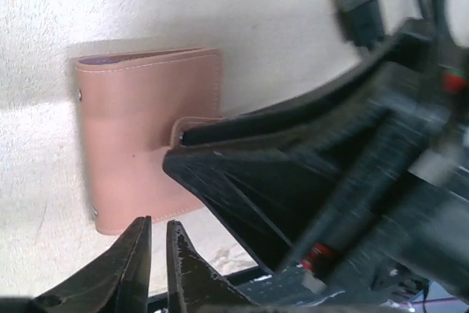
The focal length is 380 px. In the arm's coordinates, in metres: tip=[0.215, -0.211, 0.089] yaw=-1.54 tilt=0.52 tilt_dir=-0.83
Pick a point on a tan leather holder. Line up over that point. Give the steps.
Tan leather holder: at (148, 90)
Spot straight below the gripper: (112, 152)
Gap right in the picture ≈ 0.022 m
Gap up in the picture ≈ 0.031 m
Picture right, in the arm's axes = (cos(yaw), sin(yaw)) = (cos(-1.54), sin(-1.54)) = (0.031, -1.000)
Picture up, in the arm's axes = (-sin(yaw), cos(yaw)) = (1.000, 0.031)
Move = gap right × picture right + gap up × picture up = 0.022 × (0.031, -1.000) + 0.031 × (1.000, 0.031) = (0.032, -0.021) m
Target = tip + move = (0.215, -0.211) + (0.032, -0.021) = (0.247, -0.232) m
Distance to move = √(0.032² + (-0.021)²) = 0.038 m
Lined up before the move (within 0.02 m)? 0.038 ≥ 0.02, so no
